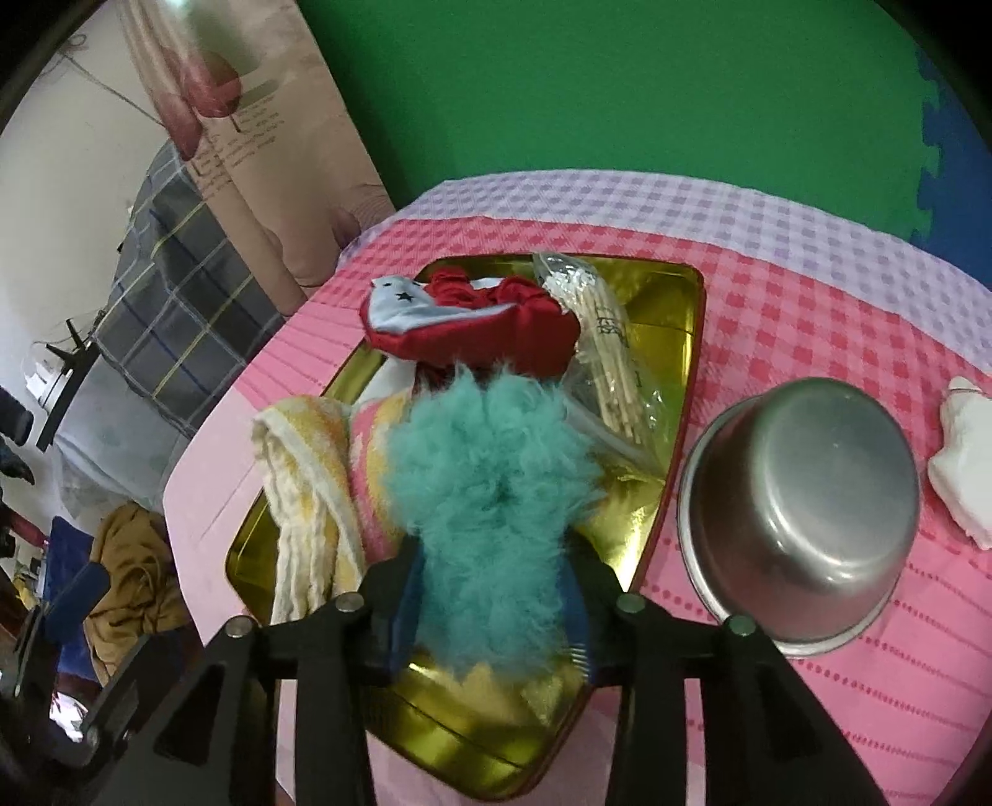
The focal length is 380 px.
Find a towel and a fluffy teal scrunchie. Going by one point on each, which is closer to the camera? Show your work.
Towel: at (301, 434), depth ≈ 13.4 cm
Fluffy teal scrunchie: at (490, 474), depth ≈ 10.3 cm
Compare the depths: 10.3 < 13.4
Closer to the camera: fluffy teal scrunchie
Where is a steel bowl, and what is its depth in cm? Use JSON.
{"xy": [800, 491], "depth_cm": 9.5}
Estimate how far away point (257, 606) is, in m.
0.137
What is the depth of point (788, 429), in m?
0.107
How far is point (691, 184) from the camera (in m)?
0.296
